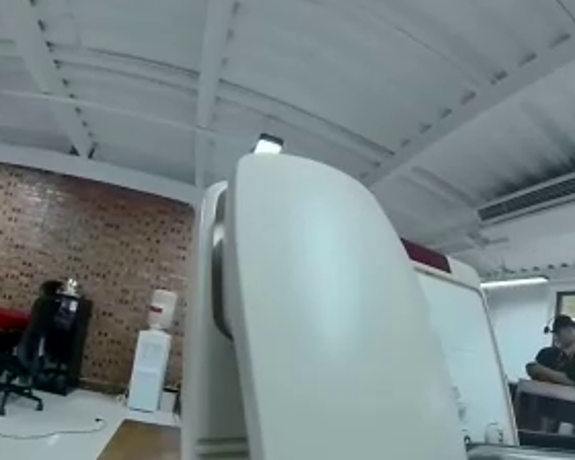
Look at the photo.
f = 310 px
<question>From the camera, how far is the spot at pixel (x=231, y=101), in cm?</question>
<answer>Around 265 cm.</answer>
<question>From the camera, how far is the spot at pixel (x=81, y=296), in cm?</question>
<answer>Around 288 cm.</answer>
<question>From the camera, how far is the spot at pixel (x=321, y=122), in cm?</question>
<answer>Around 263 cm.</answer>
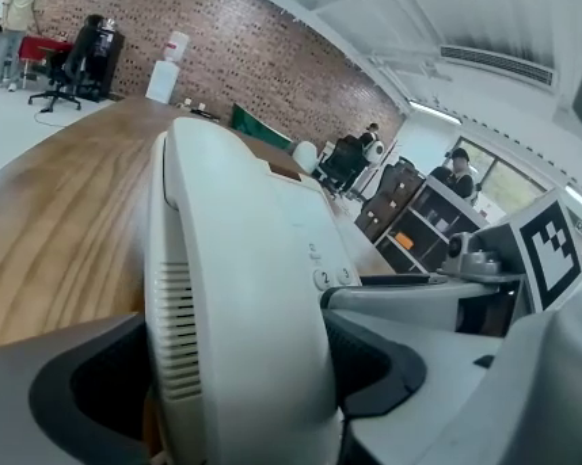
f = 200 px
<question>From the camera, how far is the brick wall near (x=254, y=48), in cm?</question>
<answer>Around 234 cm.</answer>
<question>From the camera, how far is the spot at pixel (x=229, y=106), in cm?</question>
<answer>Around 281 cm.</answer>
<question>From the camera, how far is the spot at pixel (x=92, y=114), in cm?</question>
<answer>Around 22 cm.</answer>
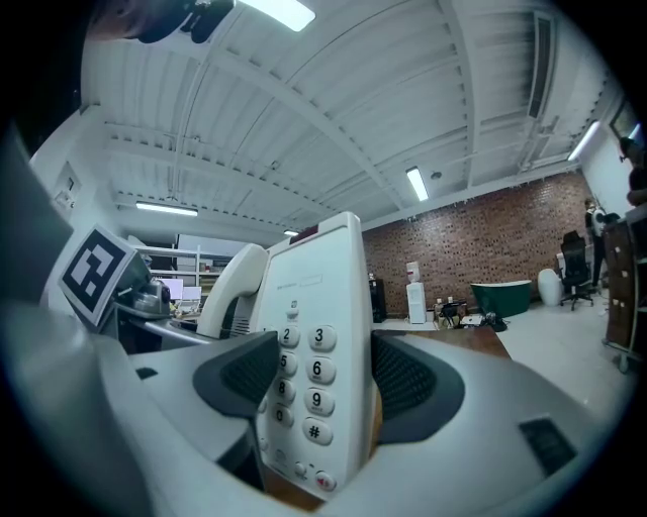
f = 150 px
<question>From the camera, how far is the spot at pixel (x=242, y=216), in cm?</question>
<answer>Around 344 cm.</answer>
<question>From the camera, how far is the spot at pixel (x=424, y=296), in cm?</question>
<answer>Around 270 cm.</answer>
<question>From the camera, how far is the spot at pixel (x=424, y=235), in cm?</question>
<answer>Around 307 cm.</answer>
